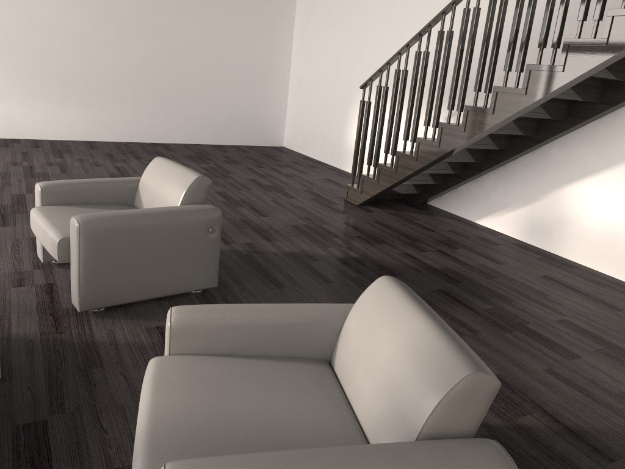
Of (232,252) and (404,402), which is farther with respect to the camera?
(232,252)

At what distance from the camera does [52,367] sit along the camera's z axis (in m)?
2.39

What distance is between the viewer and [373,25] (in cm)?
727

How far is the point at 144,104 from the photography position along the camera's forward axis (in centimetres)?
849

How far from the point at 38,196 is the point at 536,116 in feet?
12.5

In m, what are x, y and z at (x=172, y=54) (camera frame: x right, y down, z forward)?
(-2.20, -2.49, 8.49)

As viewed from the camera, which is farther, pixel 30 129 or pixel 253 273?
pixel 30 129

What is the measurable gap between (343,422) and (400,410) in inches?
9.3

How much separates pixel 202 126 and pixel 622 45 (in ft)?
22.4

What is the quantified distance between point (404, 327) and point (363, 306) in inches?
10.7

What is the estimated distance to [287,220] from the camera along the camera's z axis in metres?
5.09

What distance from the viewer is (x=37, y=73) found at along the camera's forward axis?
25.2ft

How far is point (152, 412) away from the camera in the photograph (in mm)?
1516

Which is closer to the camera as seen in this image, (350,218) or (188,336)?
(188,336)

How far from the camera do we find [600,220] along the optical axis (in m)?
4.54

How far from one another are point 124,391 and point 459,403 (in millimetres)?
1519

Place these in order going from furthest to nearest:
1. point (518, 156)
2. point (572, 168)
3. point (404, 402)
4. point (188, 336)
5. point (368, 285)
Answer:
point (518, 156), point (572, 168), point (368, 285), point (188, 336), point (404, 402)

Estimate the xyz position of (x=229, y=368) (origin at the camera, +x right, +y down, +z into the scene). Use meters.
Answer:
(-0.27, 0.51, 1.78)

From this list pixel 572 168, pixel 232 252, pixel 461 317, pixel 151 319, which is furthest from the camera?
pixel 572 168

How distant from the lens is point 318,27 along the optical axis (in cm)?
857

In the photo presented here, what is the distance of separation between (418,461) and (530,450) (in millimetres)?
1193

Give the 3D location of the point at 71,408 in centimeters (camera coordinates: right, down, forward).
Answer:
(-95, 77, 214)

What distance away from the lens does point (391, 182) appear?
5426 mm
